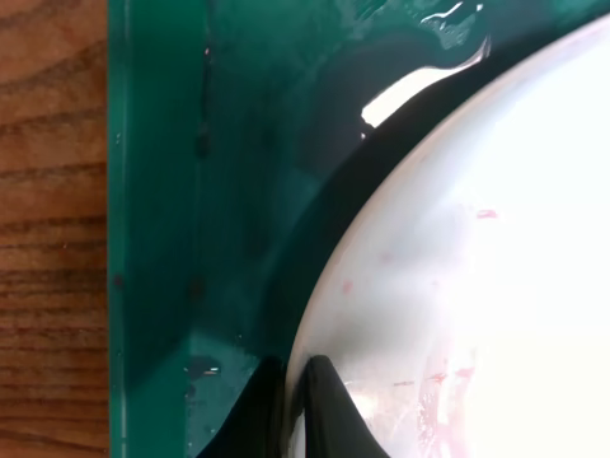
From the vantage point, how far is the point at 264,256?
9.4cm

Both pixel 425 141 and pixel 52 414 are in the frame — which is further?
pixel 52 414

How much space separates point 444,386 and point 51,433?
0.346ft

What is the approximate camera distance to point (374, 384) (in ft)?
0.329

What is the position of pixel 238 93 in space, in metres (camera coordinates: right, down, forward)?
(-0.014, -0.028, 0.086)

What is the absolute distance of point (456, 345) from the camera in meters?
0.099

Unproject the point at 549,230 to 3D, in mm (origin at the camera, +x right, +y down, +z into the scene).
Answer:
(56, 0, 95)

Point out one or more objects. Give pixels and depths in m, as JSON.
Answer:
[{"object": "tray floor", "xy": [215, 191], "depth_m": 0.091}]

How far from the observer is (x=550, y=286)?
3.87 inches

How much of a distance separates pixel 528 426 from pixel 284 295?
2.92 inches

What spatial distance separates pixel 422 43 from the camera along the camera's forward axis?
0.274 feet

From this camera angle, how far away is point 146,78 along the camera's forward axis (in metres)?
0.086

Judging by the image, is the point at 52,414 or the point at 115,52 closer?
the point at 115,52

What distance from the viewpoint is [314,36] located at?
0.083 m

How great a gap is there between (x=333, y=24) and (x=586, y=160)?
6.3 cm

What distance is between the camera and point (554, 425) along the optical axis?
10.9 cm

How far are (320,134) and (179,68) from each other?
32mm
